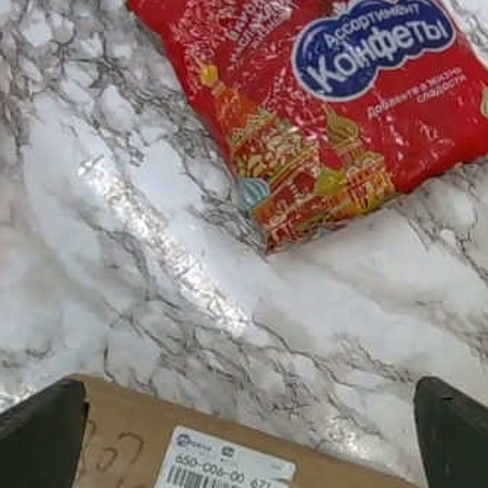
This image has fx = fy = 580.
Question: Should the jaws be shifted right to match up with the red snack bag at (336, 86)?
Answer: yes

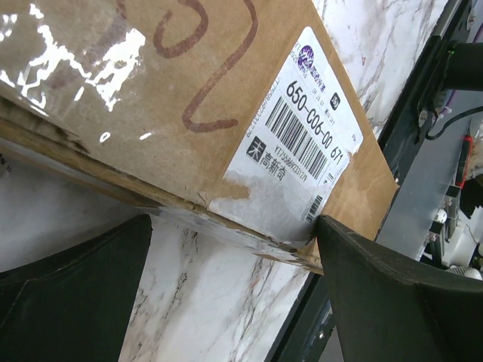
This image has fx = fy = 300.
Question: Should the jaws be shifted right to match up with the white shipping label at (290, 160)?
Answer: yes

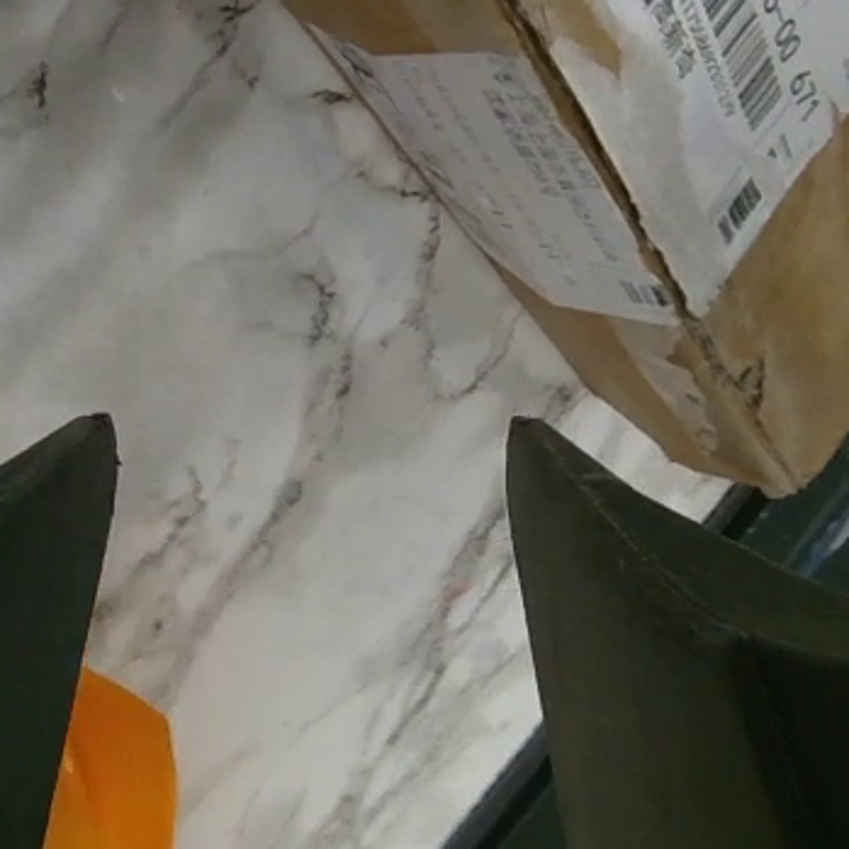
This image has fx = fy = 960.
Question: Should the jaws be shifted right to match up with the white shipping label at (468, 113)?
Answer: yes

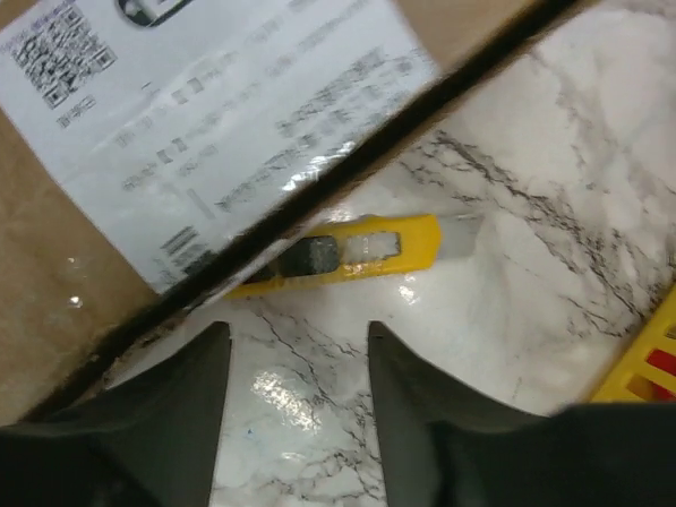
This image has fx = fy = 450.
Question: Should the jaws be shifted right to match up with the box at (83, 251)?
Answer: no

